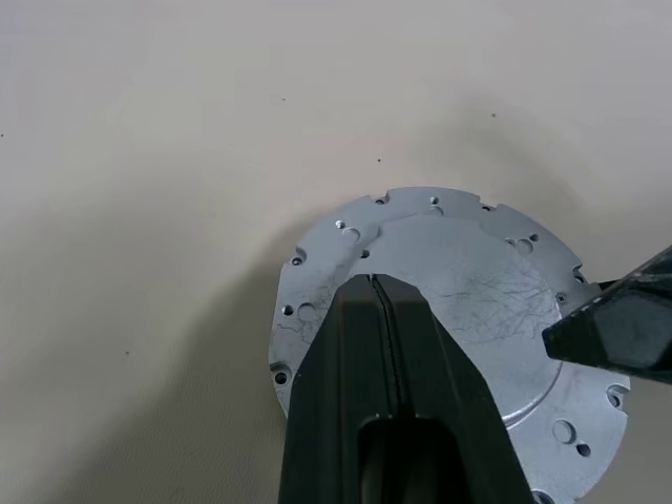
Is point column 501, row 285 or is point column 391, row 356 the farther one from the camera?
Point column 501, row 285
Work out how far the lid at column 473, row 285 is from the camera's viewpoint. Roughly is fine. Spell it out.
Eleven centimetres
For this image, determine the depth of point column 294, row 326. Roughly is fine. Spell it out.
Eleven centimetres
